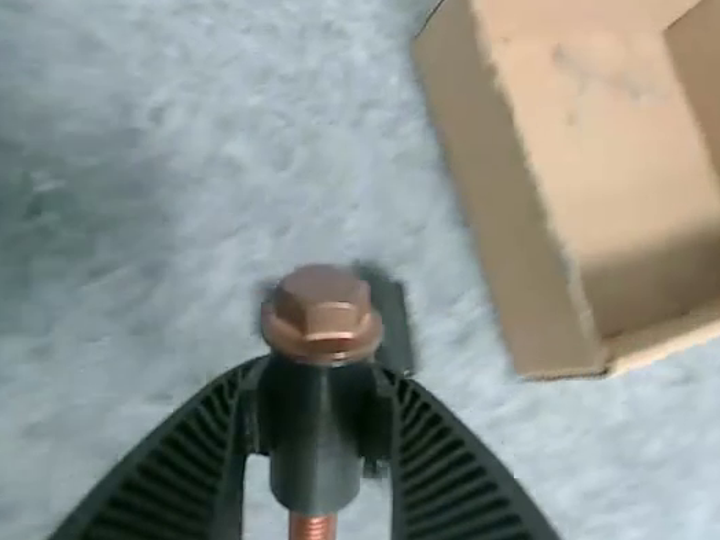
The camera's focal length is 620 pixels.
1. Measure the straight-line distance from pixel 107,103 to pixel 73,385. Give it in centimetres.
approx 9.6 cm
2. how far apart pixel 504,216 and pixel 282,109
Give it in centimetres.
About 9.4 cm apart.
3. how far is it pixel 164,217 to pixel 625,169
Give it in centimetres.
Somewhere around 21.3 cm.
4. In this picture, how far from the camera is pixel 282,109? Give it in centimetres.
Estimated at 23.8 cm.
5. i need the depth for pixel 697,351
Give it in centimetres.
28.8 cm from the camera.
6. For this image, determine the depth of pixel 625,169. Give it in centimetres.
Depth: 29.5 cm.
7. Seen from the camera, which is farther off, pixel 504,216 or pixel 73,385?
pixel 504,216
8. Along the viewing direction, how far away is pixel 164,217? Give it in centimetres.
I'd say 21.1 cm.
